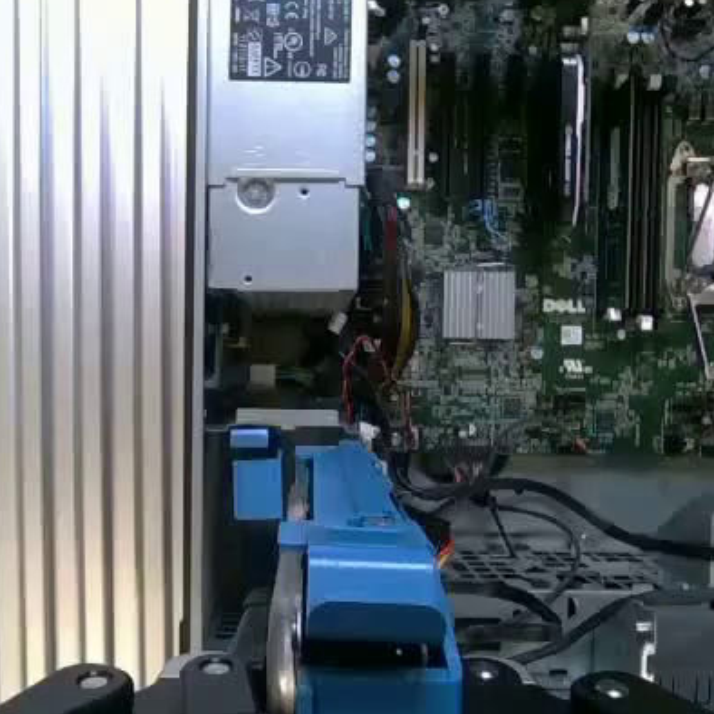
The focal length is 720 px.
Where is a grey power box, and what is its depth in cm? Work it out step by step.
Position in the image: (287, 19)
Endpoints: (207, 134), (363, 137)
Size in pixels = sqrt((363 - 207)^2 + (137 - 134)^2) = 156 px
Physical size: about 6.4 cm
Depth = focal length * physical size / size in pixels = 720 * 6.4 / 156 = 29.5 cm
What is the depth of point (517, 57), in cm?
43.4
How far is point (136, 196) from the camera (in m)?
0.46
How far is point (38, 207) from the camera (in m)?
0.46
